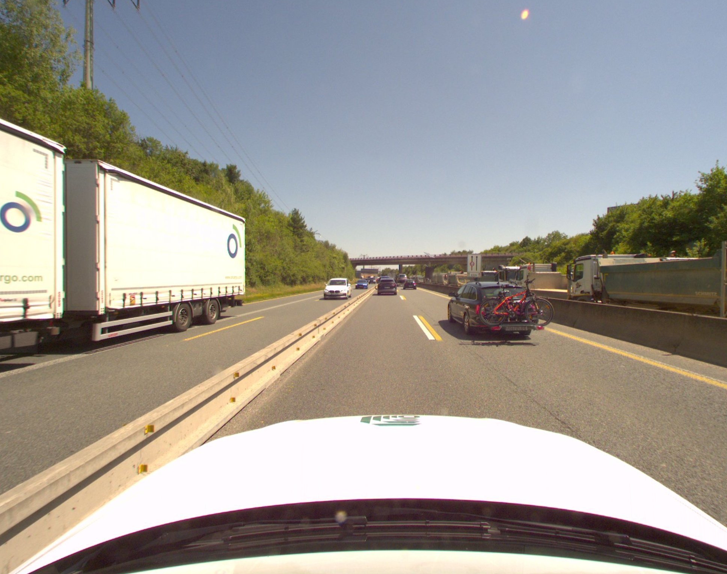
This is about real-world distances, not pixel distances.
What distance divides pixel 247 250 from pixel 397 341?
9521 mm

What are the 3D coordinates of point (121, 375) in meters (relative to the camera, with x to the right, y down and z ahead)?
(-3.85, 1.39, 6.13)

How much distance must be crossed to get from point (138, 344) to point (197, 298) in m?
3.18

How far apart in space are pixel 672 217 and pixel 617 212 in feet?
72.1

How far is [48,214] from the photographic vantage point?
266 inches

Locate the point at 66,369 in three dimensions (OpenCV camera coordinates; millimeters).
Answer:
(-5049, 1392, 6598)

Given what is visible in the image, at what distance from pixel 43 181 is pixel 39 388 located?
3550 millimetres

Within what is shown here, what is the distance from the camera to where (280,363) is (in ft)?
19.9

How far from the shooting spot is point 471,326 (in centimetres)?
922

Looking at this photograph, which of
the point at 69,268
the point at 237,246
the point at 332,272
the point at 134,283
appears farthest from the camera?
the point at 332,272

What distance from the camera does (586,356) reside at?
265 inches

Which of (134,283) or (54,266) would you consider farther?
(134,283)

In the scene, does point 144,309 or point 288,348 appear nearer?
point 288,348

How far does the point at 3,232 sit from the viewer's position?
6.03 meters

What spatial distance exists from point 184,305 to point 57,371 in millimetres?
5352

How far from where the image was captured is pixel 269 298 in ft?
97.7

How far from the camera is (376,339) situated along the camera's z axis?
917 cm

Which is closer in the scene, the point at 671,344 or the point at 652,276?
the point at 671,344

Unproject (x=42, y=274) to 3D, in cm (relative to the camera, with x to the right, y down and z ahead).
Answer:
(-554, -23, 667)

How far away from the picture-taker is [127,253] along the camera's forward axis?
350 inches

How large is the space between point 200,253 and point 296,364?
6.95 meters

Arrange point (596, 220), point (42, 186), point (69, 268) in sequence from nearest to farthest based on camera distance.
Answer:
point (42, 186)
point (69, 268)
point (596, 220)

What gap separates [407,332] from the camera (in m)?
10.4
